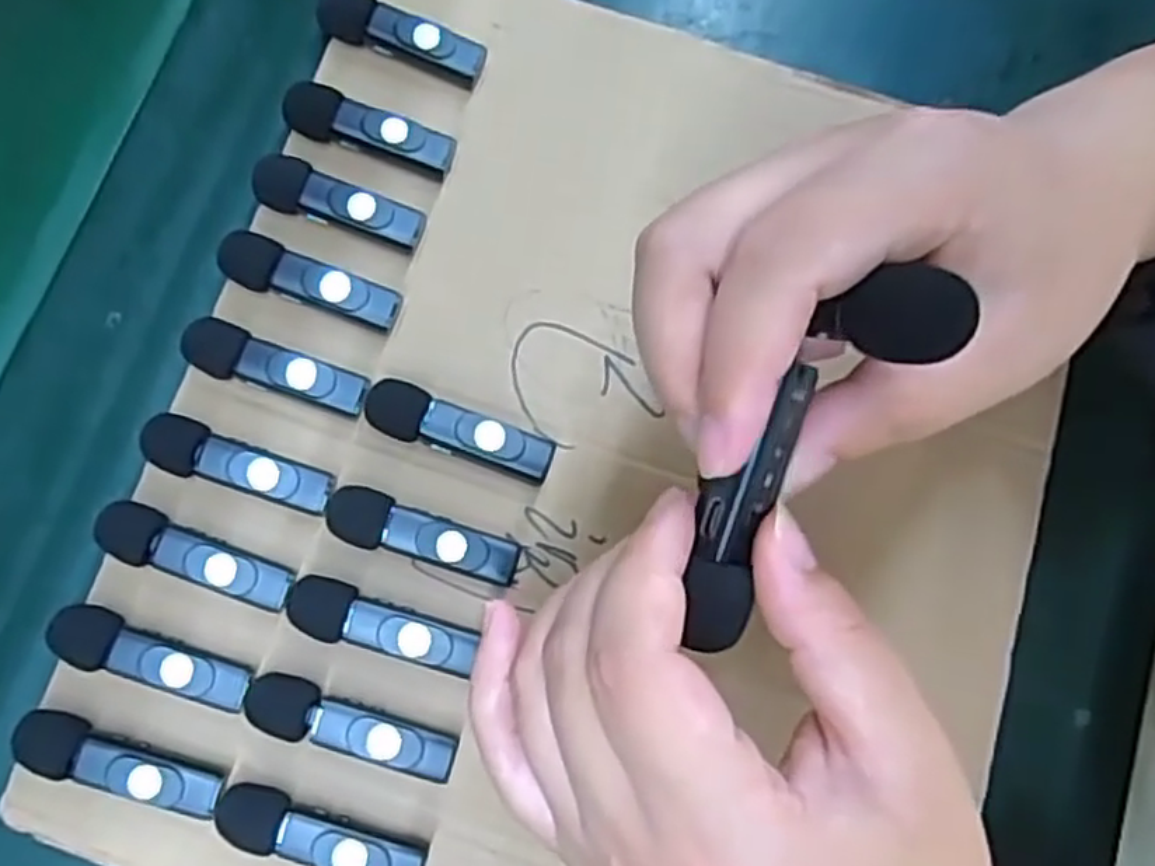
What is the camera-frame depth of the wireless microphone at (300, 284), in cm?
33.1
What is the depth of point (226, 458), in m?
0.306
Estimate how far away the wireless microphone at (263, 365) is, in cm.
32.4
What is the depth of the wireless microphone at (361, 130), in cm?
34.5
